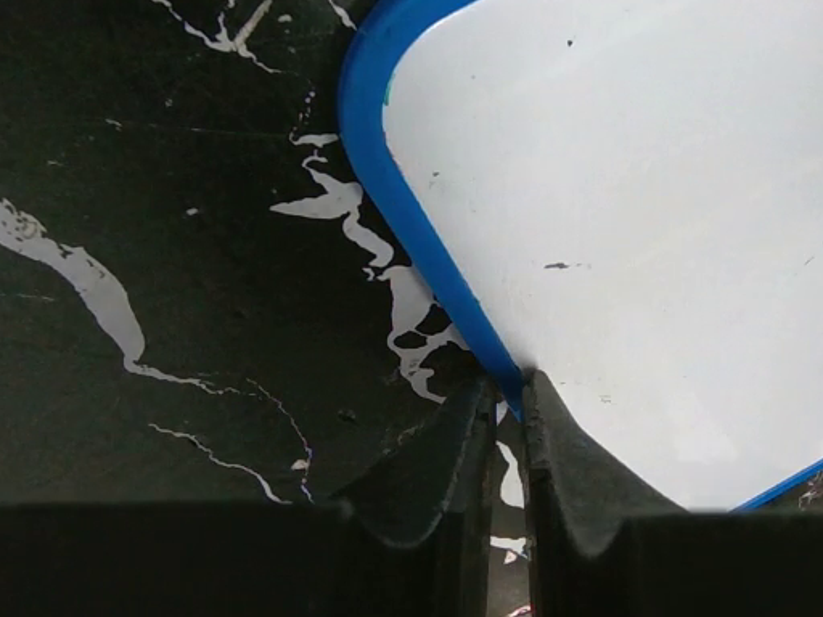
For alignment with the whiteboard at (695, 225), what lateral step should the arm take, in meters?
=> 0.038 m to the right.
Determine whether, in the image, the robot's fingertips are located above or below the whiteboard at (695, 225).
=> Below.
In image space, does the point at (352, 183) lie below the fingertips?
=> No.
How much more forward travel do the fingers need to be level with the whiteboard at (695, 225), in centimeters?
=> Roughly 1.7 cm.
